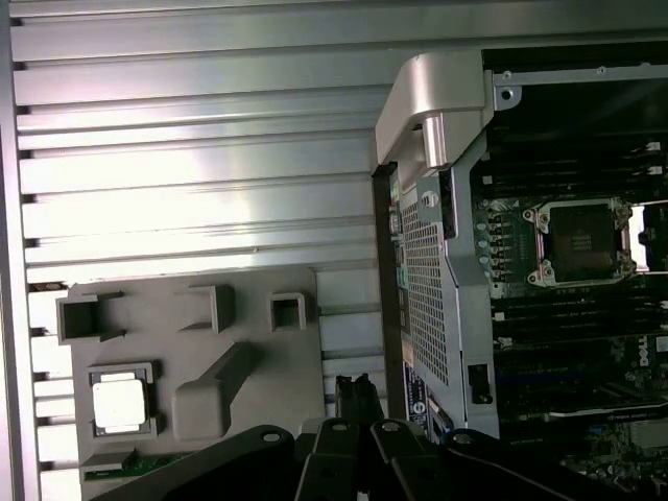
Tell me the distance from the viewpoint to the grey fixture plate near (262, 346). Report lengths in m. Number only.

0.366

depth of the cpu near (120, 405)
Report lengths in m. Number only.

0.346

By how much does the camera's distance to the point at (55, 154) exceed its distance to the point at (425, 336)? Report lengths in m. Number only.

0.092

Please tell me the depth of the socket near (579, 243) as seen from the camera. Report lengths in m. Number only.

0.359

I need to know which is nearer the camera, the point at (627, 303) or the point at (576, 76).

point at (576, 76)

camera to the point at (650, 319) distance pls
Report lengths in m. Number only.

0.357

